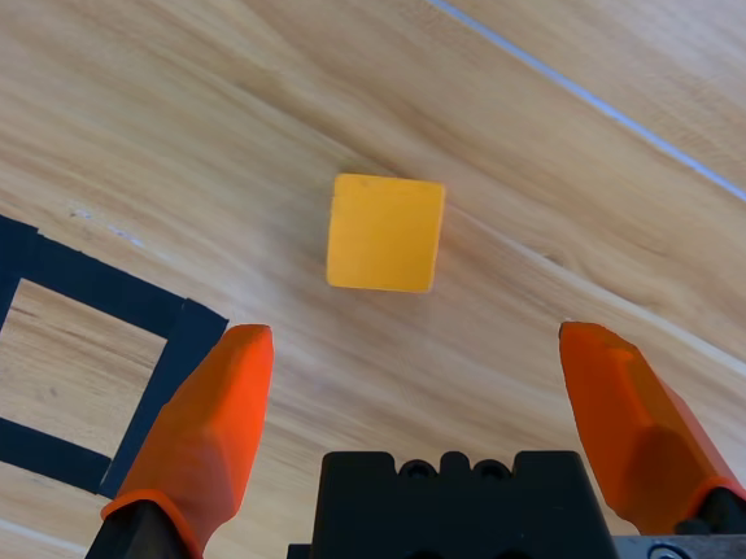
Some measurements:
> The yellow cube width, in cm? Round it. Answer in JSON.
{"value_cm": 4}
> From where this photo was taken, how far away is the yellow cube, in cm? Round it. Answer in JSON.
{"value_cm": 18}
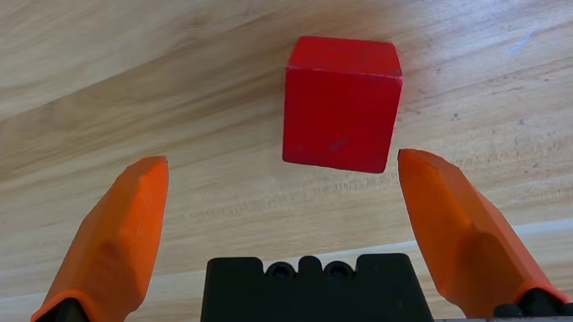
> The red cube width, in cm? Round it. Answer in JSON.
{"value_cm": 4}
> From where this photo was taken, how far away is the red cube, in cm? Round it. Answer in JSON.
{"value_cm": 14}
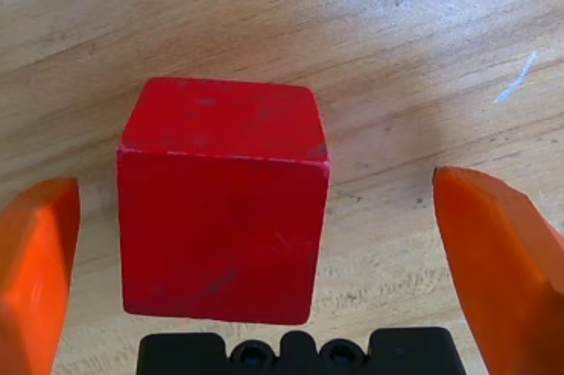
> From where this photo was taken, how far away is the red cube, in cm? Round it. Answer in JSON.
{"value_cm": 11}
